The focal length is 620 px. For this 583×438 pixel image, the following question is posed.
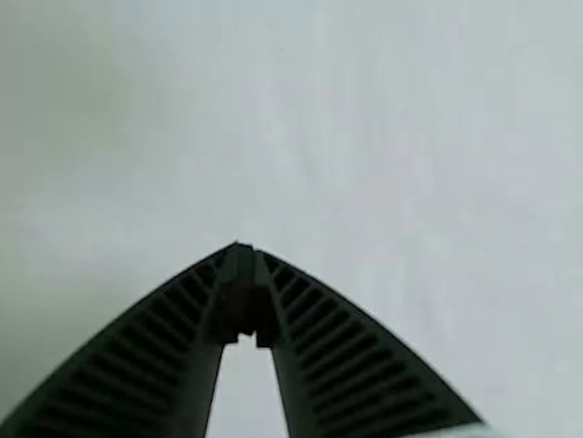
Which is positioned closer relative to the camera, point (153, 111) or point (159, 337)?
point (159, 337)

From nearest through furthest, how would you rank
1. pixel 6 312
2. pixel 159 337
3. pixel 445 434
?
1. pixel 445 434
2. pixel 159 337
3. pixel 6 312

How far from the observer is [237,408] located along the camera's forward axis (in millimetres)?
207

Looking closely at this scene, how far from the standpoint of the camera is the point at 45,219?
19.7cm

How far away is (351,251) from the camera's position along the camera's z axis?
19.0 centimetres

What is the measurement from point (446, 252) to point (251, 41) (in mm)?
85

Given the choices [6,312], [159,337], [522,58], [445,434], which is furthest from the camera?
[6,312]

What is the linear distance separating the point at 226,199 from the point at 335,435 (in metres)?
0.114

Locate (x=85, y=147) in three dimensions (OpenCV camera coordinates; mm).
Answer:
(-64, -22, 189)

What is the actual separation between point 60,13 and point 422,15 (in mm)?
106

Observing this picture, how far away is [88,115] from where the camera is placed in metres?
0.187

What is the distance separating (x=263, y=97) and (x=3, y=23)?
0.268 feet

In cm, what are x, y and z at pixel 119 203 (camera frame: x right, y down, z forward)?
(-5.4, -0.5, 19.3)

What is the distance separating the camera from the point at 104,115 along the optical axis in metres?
0.186

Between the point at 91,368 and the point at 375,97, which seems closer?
the point at 91,368

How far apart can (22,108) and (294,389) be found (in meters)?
0.140

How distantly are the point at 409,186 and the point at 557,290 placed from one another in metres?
0.054

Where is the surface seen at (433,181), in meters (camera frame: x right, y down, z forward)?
(0.042, -0.011, 0.182)

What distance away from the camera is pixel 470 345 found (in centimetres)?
19.3

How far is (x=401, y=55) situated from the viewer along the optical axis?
17.4cm

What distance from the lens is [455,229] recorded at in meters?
0.185

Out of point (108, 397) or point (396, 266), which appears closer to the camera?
point (108, 397)

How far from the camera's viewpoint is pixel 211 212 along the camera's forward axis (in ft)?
0.627
